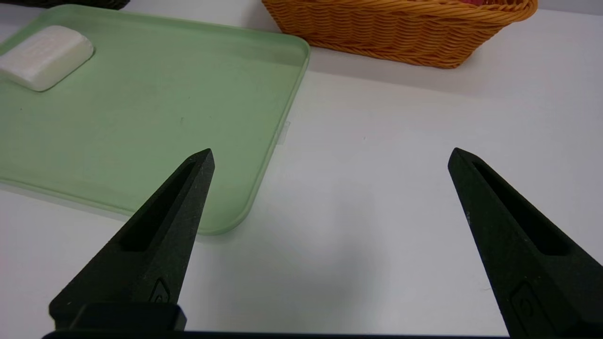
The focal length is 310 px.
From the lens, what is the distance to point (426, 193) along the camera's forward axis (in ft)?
0.879

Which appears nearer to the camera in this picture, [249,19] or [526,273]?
[526,273]

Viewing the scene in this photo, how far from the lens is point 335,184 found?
0.902 ft

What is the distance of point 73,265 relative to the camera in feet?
0.783

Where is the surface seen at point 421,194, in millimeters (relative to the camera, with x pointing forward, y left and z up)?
(267, -103, -20)

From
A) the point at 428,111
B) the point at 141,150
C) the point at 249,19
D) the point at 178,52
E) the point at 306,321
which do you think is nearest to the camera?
the point at 306,321

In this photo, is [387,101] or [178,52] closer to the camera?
[387,101]

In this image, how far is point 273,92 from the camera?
0.337 meters

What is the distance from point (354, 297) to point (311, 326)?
3.7 cm

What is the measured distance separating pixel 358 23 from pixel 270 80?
11.4cm

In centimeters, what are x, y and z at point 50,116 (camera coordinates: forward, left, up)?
(32.4, 27.1, 5.9)

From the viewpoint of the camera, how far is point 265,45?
381 mm

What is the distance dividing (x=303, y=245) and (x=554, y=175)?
23.8 cm

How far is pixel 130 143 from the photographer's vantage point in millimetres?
303

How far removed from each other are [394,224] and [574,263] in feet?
0.614

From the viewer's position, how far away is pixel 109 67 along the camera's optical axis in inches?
14.43

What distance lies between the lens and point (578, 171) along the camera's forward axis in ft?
0.913

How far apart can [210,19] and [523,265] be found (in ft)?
1.511

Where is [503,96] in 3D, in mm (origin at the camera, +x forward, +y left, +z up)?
(332, -219, 83)

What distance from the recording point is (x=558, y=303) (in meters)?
0.062

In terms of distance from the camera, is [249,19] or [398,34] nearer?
[398,34]

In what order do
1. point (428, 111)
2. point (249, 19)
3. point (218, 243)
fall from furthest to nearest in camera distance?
point (249, 19) > point (428, 111) > point (218, 243)

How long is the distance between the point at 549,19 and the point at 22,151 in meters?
0.650
